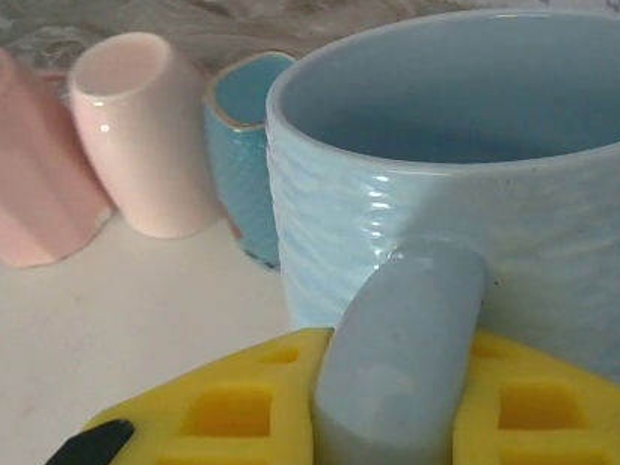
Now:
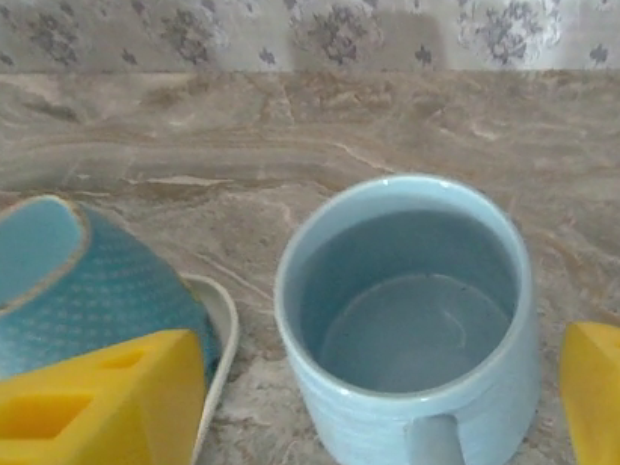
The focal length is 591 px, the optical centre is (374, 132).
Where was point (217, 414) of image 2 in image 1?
hidden
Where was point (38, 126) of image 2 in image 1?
[195, 17]
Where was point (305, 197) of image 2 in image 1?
hidden
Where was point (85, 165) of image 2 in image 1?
[240, 53]
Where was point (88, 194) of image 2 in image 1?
hidden
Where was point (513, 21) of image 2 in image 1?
out of view
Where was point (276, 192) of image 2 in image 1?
hidden
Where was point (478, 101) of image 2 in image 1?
hidden
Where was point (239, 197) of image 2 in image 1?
hidden
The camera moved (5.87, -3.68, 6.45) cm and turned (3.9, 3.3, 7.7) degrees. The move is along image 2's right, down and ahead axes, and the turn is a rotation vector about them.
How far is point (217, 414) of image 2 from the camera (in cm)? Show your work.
Same point in image 1: hidden, so can't triangulate
Depth: about 26.6 cm
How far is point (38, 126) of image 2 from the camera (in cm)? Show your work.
Same point in image 1: (195, 17)
Lens distortion: small
Without the rotation = (195, 17) rotated by (-3.9, -3.3, -7.7) degrees = (148, 84)
Shift in x = 148 - 38 = 110 px
Pixels from centre = 148 - 374 = -226 px
Depth = (focal length * move right - pixels from centre * move ahead) / shift = (591 * 5.87 - (-226) * 6.45) / 110 = (3469.17 - (-1457.7)) / 110 = 4926.87 / 110 = 44.8 cm
